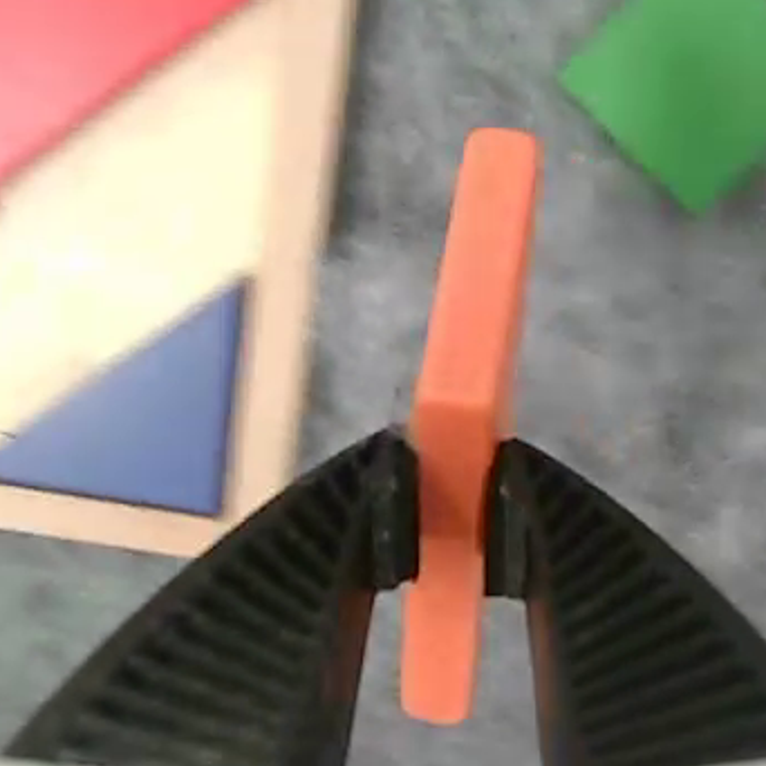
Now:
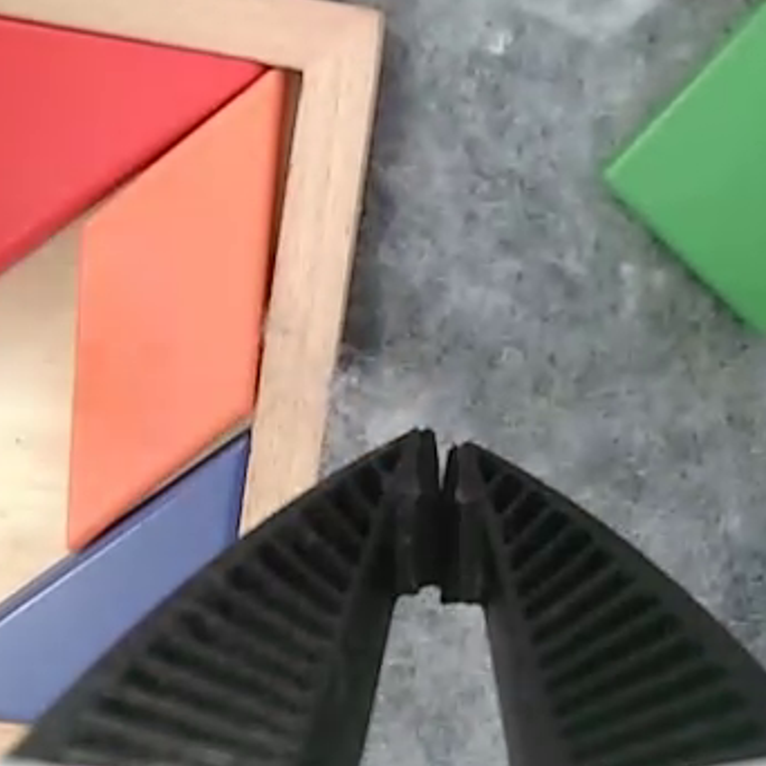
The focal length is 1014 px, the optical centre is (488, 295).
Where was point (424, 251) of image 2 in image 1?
[412, 137]
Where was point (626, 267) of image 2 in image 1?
[580, 156]
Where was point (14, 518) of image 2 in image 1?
[74, 347]
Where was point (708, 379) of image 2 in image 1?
[649, 252]
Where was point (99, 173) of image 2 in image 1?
[138, 68]
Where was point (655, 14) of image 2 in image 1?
out of view
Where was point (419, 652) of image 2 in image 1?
hidden
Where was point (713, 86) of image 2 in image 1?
[653, 3]
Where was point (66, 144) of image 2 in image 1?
[110, 42]
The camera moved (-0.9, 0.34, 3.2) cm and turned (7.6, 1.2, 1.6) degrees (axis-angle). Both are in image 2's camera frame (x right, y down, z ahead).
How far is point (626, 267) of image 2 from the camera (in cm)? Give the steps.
Same point in image 1: (580, 156)
Lens distortion: small
Without the rotation = (580, 156) rotated by (-7.6, -1.2, -1.6) degrees = (556, 289)
Shift in x = 556 - 626 = -70 px
Pixels from centre = 556 - 488 = 68 px
Depth = (focal length * move right - pixels from centre * move ahead) / shift = (1014 * (-0.9) - 68 * 3.2) / (-70) = (-912.6 - 217.6) / (-70) = -1130.2 / (-70) = 16.1 cm
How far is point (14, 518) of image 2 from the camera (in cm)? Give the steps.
Same point in image 1: (74, 347)
Lens distortion: small
Without the rotation = (74, 347) rotated by (-7.6, -1.2, -1.6) degrees = (45, 497)
Shift in x = 45 - 14 = 31 px
Pixels from centre = 45 - 488 = -443 px
Depth = (focal length * move right - pixels from centre * move ahead) / shift = (1014 * (-0.9) - (-443) * 3.2) / 31 = (-912.6 - (-1417.6)) / 31 = 505 / 31 = 16.3 cm
